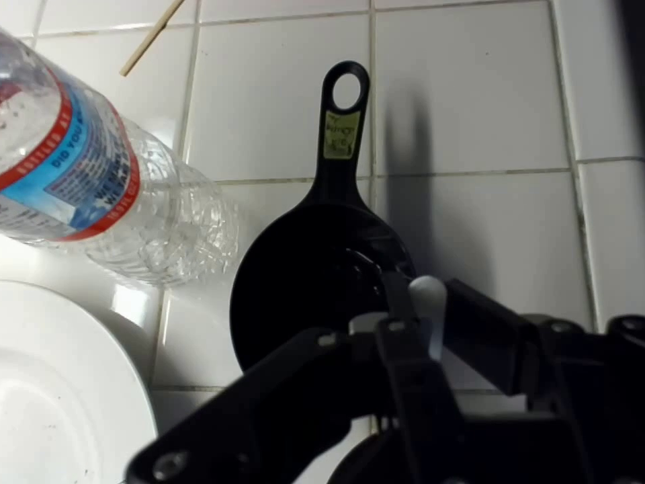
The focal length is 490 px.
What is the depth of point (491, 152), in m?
0.26
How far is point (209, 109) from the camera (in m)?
0.30
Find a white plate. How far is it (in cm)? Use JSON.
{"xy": [13, 403], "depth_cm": 24.6}
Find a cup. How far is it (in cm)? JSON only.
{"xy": [308, 269], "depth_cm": 25.2}
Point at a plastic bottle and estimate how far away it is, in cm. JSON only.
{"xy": [87, 161], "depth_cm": 14.4}
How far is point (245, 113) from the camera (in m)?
0.29
